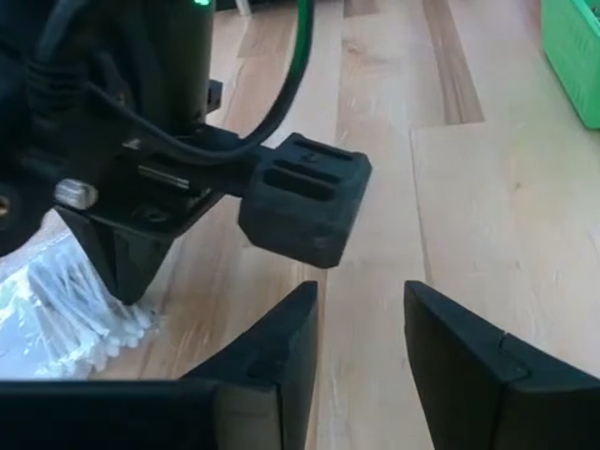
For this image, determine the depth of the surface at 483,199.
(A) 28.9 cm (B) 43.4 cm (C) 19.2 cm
C
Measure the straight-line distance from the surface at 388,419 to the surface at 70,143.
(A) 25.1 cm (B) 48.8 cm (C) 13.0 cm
C
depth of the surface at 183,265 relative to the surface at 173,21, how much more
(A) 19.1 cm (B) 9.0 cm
B
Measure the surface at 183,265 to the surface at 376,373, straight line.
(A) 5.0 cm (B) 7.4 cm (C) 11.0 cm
C
